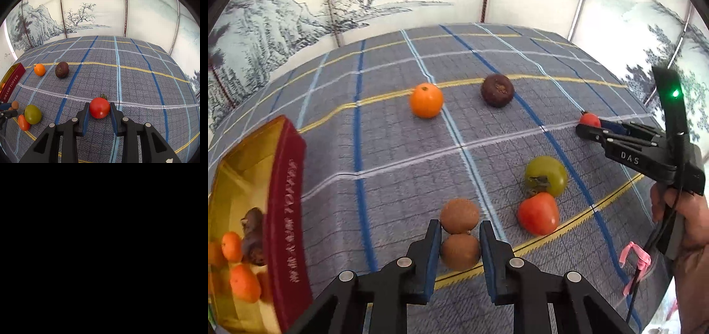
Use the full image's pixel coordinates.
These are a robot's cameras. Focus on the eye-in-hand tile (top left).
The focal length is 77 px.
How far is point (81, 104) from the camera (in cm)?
13.2
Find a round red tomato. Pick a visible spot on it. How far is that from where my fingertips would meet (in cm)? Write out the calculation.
Where the fingertips would meet: at (100, 106), depth ≈ 12.9 cm
Round red tomato: at (99, 107), depth ≈ 10.1 cm
Ahead = object depth - fingertip depth = 10.1 - 12.9 = -2.8 cm
Right of the fingertips ≈ -0.1 cm
Down from the fingertips ≈ -0.6 cm
Total distance = sqrt(ahead^2 + right^2 + down^2) = sqrt((-2.8)^2 + (-0.1)^2 + (-0.6)^2) = 2.9 cm
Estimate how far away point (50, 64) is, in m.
0.225
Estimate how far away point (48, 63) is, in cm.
23.1
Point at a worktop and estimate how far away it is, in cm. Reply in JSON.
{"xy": [137, 81], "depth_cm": 16.2}
